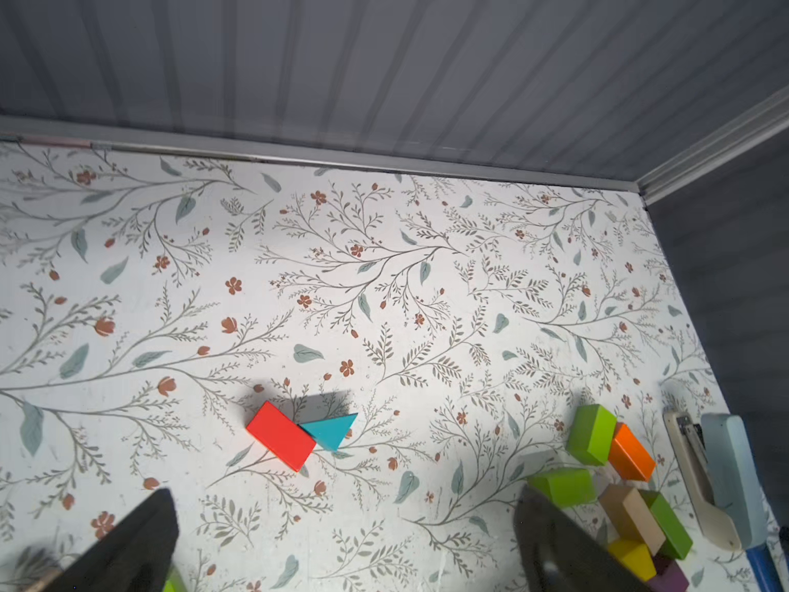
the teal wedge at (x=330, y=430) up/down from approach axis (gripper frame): 146mm down
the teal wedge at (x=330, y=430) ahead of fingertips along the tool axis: 171mm
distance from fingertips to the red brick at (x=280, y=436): 220mm
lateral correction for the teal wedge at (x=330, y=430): left
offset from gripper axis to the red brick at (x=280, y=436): 55mm left / 141mm down
